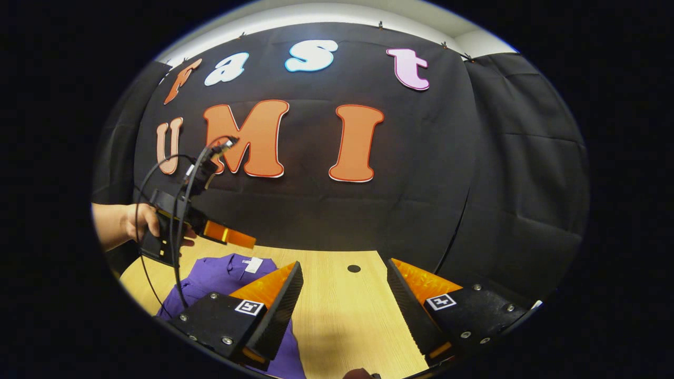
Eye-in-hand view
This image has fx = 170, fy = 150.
shallower of pixel (424, 255) and pixel (350, 199) - Pixel (350, 199)
shallower of pixel (339, 210) and pixel (320, 72) - Pixel (320, 72)
shallower of pixel (285, 152) and pixel (437, 291) - Pixel (437, 291)
